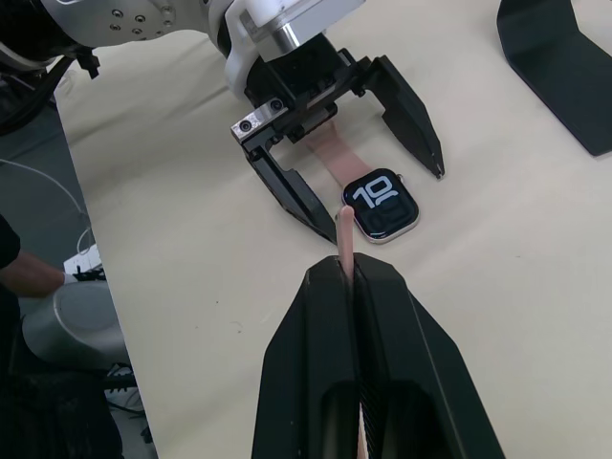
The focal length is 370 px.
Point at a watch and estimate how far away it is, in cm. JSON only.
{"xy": [379, 198], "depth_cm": 20.3}
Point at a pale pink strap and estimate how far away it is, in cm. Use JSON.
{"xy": [347, 167], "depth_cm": 22.9}
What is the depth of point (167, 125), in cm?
28.5
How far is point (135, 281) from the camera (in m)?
0.220
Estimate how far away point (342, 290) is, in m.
0.073
